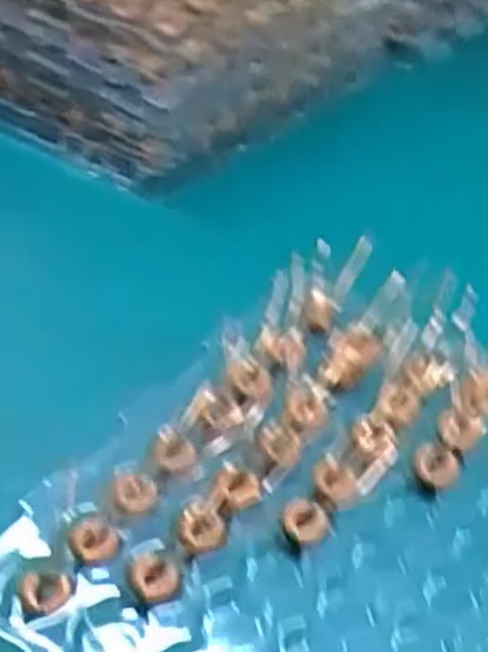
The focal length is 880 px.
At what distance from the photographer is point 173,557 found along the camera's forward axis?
38.6 cm

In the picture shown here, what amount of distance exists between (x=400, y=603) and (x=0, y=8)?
51.1 cm

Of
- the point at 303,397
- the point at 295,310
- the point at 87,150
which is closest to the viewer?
the point at 303,397

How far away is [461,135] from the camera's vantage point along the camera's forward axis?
0.823 m

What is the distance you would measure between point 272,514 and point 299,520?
0.044ft

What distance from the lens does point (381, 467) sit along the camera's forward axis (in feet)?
1.385

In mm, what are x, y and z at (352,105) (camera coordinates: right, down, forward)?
(91, -176, 748)

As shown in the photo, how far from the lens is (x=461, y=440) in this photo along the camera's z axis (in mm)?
449

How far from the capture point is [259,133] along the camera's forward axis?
701 millimetres

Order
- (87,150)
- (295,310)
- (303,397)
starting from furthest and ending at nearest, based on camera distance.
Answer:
1. (87,150)
2. (295,310)
3. (303,397)

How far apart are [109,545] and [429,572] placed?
146mm

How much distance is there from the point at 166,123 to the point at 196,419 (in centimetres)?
24.0

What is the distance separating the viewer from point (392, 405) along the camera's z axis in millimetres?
450

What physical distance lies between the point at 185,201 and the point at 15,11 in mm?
172

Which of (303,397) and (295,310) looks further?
(295,310)

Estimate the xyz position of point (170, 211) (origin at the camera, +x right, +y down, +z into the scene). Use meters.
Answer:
(-0.048, -0.075, 0.632)

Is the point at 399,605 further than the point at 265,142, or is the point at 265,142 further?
the point at 265,142

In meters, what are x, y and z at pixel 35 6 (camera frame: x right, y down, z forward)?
(-0.136, -0.209, 0.652)

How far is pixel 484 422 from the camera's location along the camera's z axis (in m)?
0.450

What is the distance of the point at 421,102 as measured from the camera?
794 millimetres

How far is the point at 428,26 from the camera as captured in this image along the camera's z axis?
82.8 centimetres

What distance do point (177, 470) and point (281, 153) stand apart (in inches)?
14.19

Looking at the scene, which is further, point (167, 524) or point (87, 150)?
point (87, 150)
